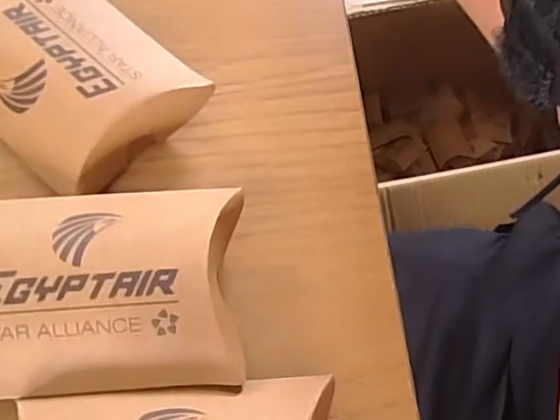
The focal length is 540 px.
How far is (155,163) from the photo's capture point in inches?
6.94

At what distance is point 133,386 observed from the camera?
131 mm

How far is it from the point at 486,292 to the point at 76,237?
33.5 centimetres

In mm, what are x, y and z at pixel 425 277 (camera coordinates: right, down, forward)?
(117, 55, 425)

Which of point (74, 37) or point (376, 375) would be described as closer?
point (376, 375)

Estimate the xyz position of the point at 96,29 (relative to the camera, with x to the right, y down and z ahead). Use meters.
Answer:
(-0.057, -0.055, 0.180)

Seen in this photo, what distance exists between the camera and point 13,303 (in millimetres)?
134

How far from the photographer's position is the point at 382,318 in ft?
0.484

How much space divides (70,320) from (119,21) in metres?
0.102

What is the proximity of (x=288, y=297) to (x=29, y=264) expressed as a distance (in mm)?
67

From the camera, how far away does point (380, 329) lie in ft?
0.478

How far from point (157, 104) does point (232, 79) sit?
0.113 feet

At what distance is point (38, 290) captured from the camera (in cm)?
13.5

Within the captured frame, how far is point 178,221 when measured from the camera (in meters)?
0.145

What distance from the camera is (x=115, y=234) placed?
0.143m

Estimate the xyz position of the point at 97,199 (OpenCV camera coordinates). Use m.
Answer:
(-0.050, -0.002, 0.155)

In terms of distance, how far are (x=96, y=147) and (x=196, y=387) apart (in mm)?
75

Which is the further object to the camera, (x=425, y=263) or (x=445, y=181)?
(x=445, y=181)

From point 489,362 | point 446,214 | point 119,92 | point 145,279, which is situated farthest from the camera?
point 446,214

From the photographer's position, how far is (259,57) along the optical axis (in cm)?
19.7

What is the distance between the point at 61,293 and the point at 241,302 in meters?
0.046

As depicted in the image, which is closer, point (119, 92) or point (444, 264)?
point (119, 92)

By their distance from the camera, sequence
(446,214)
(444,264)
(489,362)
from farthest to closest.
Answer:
(446,214)
(444,264)
(489,362)
